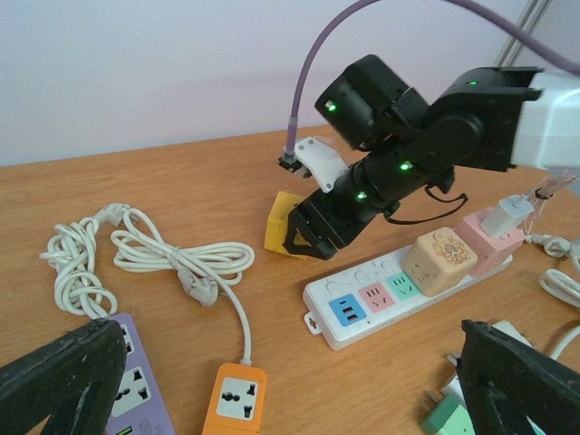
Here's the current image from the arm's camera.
Question: In the camera's image, would moving the white power strip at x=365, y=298 straight to the right head it toward the yellow cube adapter at x=276, y=228?
Answer: no

Question: Suppose a fan blew on the beige plug adapter at x=439, y=258 from the side that faces the centre of the picture. Which way would it get pushed, right or left?
Answer: right

Question: If each object's y is its pixel distance from the top edge of the image, which is nearer zero, the yellow cube adapter at x=276, y=228 or the white power strip?
Answer: the yellow cube adapter

Question: Suppose the image is mirrored top-to-bottom; is the yellow cube adapter at x=276, y=228 then positioned higher in it than the white power strip?
Answer: no

Question: To check whether a tray fits between them, you run a ruler from the white power strip toward the yellow cube adapter at x=276, y=228. Which way in the picture does it point, right or left?
Answer: left

Question: If the image were mistakenly rotated a full 360 degrees, which side of centre would the beige plug adapter at x=439, y=258 land on, right or left?
Answer: right

